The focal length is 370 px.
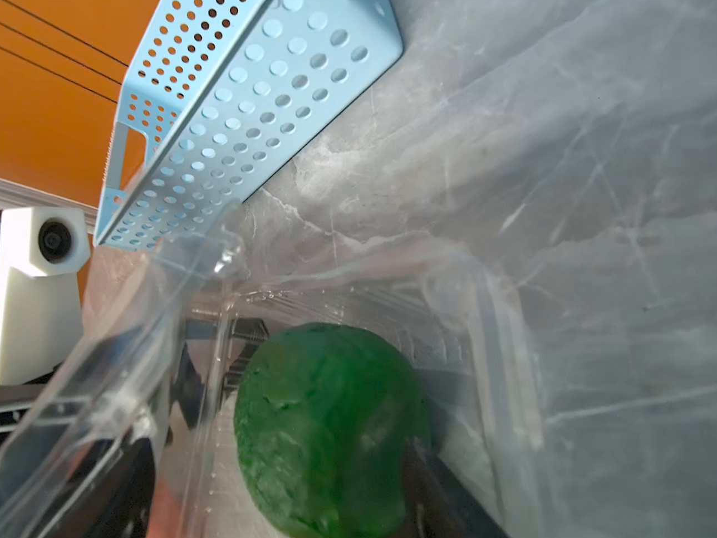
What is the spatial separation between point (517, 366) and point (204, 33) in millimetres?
368

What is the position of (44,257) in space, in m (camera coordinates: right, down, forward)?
(-0.150, -0.005, 0.153)

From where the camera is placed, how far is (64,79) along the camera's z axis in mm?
437

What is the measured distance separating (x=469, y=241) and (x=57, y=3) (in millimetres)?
517

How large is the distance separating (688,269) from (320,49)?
0.16 meters

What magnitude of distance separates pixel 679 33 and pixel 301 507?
0.573 ft

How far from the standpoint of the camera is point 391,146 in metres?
0.20

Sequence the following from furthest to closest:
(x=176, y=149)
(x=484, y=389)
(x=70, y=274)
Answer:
1. (x=176, y=149)
2. (x=70, y=274)
3. (x=484, y=389)

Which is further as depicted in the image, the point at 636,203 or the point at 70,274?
the point at 70,274

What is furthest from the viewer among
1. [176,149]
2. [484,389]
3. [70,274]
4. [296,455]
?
[176,149]

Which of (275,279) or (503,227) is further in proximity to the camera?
(275,279)

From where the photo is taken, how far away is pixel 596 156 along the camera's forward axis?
0.14 meters

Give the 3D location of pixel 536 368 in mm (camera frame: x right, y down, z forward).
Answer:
(55, 30, 139)

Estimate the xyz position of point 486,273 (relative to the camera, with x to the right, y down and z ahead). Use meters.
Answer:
(0.046, 0.001, 0.155)

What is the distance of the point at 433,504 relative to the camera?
84 mm

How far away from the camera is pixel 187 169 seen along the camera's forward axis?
23.2 centimetres

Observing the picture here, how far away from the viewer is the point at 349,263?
0.20m

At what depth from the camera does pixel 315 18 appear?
17.0 centimetres

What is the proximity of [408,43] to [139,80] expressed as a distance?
0.31m

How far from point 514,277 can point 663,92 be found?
0.07 m

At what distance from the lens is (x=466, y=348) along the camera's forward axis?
154 mm

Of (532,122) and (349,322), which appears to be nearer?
(532,122)

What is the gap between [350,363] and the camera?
127mm
